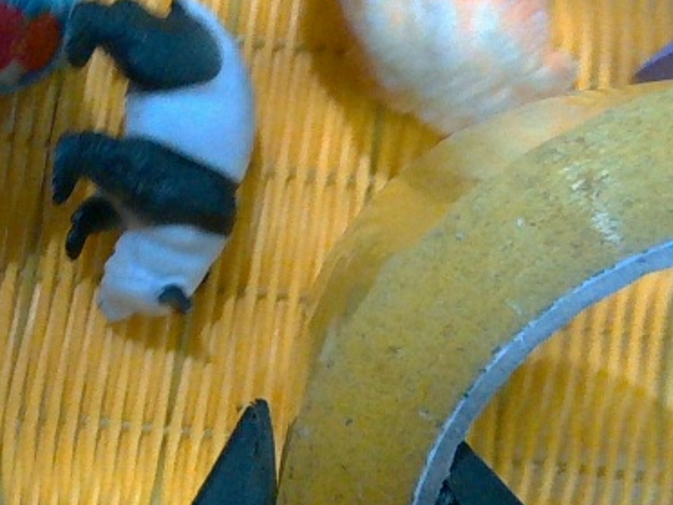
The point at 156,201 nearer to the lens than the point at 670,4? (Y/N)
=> Y
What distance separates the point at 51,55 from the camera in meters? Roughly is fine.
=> 0.18
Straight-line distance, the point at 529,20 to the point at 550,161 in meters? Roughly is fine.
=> 0.11
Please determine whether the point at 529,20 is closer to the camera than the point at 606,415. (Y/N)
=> Y
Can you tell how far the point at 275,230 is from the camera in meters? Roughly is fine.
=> 0.20
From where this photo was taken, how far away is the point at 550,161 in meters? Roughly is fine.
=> 0.07
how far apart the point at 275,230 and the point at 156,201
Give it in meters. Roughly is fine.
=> 0.04
